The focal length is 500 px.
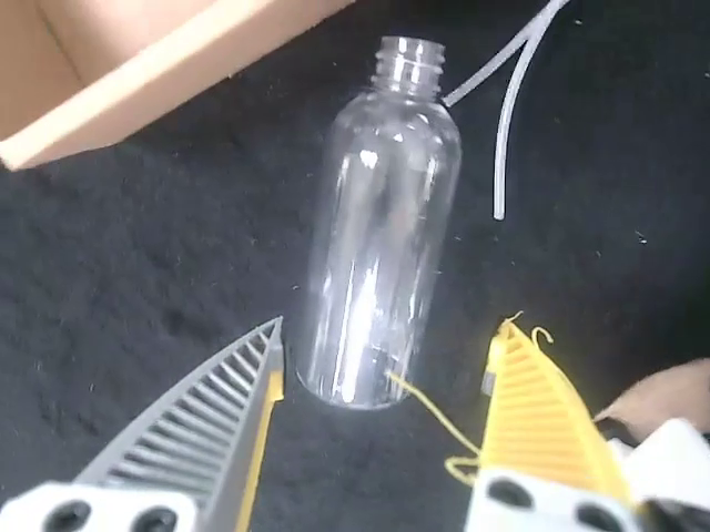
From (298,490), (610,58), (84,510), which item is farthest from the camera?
(298,490)

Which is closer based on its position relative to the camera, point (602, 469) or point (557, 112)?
point (602, 469)

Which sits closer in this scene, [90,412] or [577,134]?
[577,134]

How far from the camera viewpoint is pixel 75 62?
0.628ft

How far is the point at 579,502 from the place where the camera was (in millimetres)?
72

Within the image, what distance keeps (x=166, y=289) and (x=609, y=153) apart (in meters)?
0.177

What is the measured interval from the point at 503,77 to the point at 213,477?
146mm

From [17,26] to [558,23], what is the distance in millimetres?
181

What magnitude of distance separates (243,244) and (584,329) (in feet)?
0.438

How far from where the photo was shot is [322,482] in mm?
233

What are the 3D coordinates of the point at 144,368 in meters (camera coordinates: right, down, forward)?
(-0.090, 0.050, 0.232)

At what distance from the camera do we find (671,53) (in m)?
0.154

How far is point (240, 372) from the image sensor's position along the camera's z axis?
0.355 ft

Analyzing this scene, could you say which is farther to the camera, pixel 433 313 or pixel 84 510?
pixel 433 313

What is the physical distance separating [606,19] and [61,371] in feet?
0.869

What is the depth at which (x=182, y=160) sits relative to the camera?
7.74 inches

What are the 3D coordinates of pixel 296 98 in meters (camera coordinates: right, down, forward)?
(-0.016, -0.058, 0.181)

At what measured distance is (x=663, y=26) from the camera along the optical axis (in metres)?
0.153

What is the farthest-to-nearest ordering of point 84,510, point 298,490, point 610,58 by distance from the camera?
point 298,490
point 610,58
point 84,510

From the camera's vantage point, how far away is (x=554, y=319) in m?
0.187

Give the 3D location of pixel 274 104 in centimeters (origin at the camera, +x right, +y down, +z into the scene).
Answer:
(-2.5, -5.6, 18.3)

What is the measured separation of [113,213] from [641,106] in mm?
198

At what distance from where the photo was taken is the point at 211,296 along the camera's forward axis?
213 millimetres
